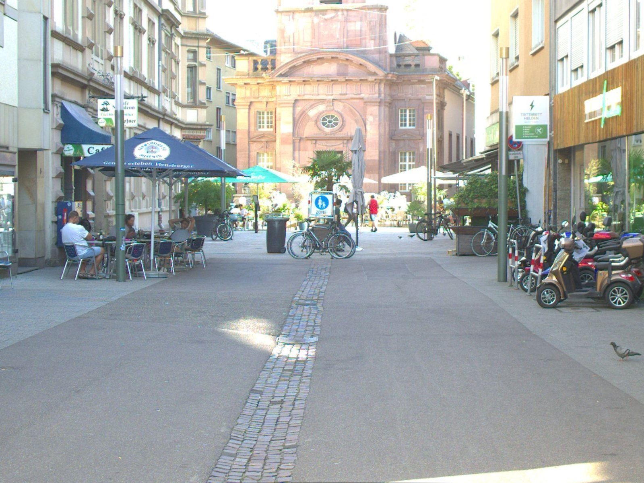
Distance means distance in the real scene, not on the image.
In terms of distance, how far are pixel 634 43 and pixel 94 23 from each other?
51.1ft

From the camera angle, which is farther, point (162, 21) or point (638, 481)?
point (162, 21)

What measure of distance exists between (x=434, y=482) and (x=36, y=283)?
1844cm

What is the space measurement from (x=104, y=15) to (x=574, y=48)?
12.2 meters

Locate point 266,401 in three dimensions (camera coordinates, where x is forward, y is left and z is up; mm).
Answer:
(11404, 458, -1310)

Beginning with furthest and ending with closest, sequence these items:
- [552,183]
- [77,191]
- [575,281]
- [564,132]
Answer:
[552,183] > [77,191] > [564,132] > [575,281]

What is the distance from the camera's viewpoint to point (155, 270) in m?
28.5

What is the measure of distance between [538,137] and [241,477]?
23929 millimetres

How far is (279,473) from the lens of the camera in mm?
8336

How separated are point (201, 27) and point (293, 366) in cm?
4488

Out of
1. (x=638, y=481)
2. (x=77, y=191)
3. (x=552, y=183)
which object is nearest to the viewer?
(x=638, y=481)

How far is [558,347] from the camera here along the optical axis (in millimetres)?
15373

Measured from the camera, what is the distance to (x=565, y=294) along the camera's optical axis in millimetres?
20063

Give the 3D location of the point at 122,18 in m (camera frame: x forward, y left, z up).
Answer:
(38.76, 5.60, 6.24)

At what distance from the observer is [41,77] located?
28.2 metres

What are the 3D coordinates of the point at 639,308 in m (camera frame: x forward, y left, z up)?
(19.72, -4.54, -0.96)

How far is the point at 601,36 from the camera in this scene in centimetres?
2696

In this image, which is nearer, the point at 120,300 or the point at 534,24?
the point at 120,300

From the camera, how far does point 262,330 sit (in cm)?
1750

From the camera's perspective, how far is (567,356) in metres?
14.5

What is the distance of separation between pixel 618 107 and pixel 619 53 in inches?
44.5

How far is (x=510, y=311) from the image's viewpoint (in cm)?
1967

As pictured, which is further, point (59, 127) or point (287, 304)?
point (59, 127)
